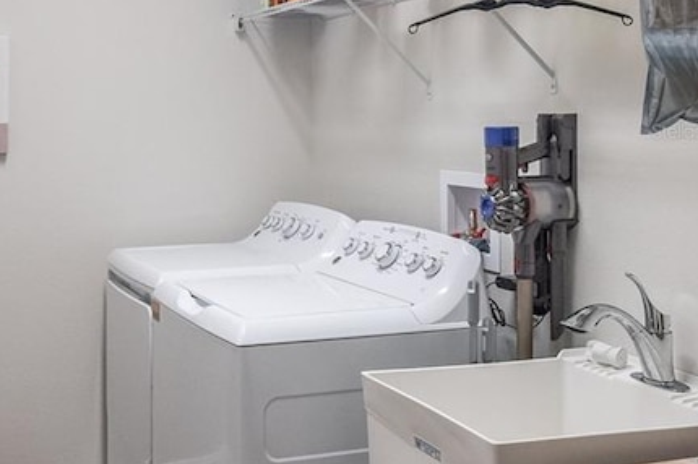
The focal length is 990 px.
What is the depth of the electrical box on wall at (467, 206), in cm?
258.2
